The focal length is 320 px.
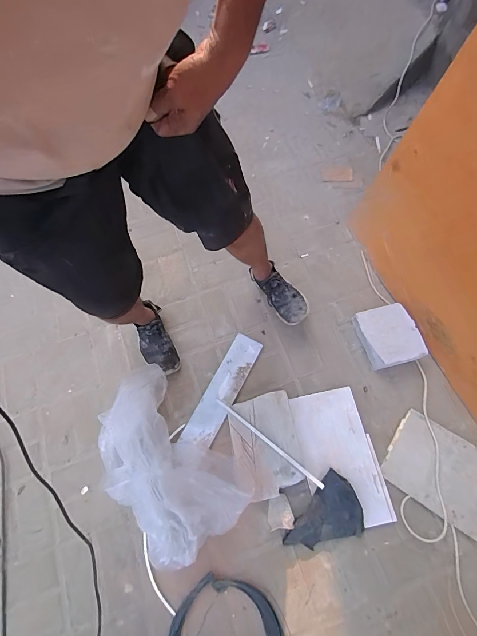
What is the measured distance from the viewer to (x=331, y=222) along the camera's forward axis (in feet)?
4.368

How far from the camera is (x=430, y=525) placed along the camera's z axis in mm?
927

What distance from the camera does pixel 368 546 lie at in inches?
36.07

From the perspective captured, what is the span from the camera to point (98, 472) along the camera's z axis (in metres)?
1.019

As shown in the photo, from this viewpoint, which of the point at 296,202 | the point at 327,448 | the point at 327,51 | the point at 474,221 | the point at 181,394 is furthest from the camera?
the point at 327,51

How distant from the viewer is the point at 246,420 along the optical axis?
99.5 cm

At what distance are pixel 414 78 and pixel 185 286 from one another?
158.6 cm

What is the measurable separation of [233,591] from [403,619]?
1.488ft

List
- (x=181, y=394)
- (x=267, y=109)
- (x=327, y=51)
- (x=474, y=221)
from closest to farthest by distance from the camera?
1. (x=474, y=221)
2. (x=181, y=394)
3. (x=267, y=109)
4. (x=327, y=51)

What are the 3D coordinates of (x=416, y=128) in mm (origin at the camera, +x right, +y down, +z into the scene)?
(518, -551, 936)

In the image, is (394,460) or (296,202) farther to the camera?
(296,202)

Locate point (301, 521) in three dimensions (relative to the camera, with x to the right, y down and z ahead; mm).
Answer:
(177, 576, 910)

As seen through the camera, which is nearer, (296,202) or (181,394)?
(181,394)

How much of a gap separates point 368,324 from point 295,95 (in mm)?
1261

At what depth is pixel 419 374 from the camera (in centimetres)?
109.4

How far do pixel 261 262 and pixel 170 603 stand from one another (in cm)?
102.3

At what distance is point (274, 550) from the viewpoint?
0.920m

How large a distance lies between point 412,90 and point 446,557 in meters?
1.954

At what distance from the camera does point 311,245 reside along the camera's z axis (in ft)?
4.301

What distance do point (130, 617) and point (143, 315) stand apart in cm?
84.5

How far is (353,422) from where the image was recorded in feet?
3.396

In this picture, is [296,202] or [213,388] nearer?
[213,388]

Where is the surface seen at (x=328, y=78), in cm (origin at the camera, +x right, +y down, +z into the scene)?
(47.0, -125.9, 169.0)
